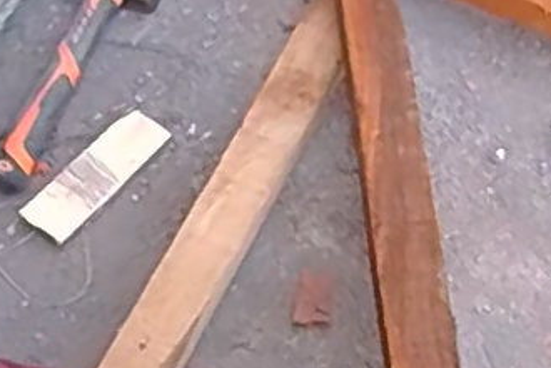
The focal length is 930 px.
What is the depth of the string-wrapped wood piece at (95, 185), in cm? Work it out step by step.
Endpoints: (38, 230), (154, 120)
Real size ~ 15.3 cm
Size in the image = sqrt((154 - 38)**2 + (230 - 120)**2) = 160 px
Distance = focal length * real size / size in the image = 930 * 15.3 / 160 = 88.9 cm
